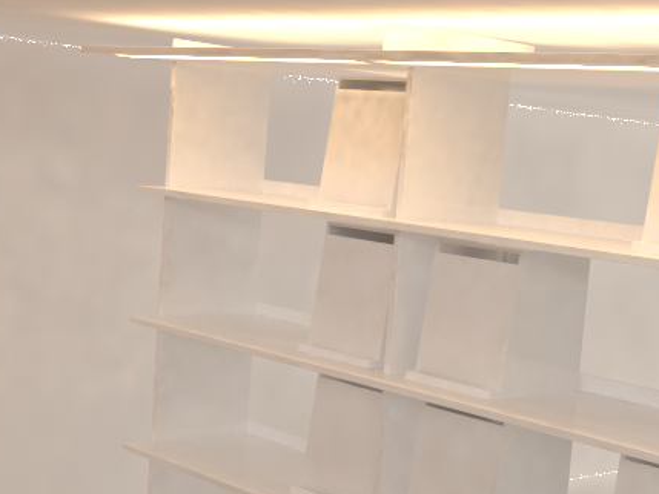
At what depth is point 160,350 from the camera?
3560 mm

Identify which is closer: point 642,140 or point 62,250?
point 62,250

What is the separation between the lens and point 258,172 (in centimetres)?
370

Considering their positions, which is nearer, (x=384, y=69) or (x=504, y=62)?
(x=504, y=62)

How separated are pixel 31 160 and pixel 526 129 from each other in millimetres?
2442

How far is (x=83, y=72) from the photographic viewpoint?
483cm

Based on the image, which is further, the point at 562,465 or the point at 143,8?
the point at 143,8

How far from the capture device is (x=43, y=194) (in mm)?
4777

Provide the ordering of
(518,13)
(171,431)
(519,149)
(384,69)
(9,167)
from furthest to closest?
1. (519,149)
2. (9,167)
3. (171,431)
4. (384,69)
5. (518,13)

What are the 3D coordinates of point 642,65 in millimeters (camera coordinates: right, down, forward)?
(505, -295, 2181)

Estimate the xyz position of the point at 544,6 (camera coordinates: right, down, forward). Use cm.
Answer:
(35, -39, 223)

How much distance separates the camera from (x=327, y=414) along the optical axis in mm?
3111

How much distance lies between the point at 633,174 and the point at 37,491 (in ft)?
11.2

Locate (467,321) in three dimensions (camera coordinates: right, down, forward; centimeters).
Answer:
(28, 15, 276)

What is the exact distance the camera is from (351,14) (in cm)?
270

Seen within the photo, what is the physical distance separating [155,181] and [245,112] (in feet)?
4.78

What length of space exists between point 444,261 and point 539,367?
300mm

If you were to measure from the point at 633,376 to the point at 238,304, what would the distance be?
12.5 ft

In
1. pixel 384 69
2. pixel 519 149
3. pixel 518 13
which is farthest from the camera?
pixel 519 149

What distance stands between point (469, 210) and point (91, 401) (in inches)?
93.6

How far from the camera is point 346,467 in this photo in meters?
3.04

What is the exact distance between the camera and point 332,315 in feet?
10.1

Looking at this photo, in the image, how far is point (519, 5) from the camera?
7.37 feet
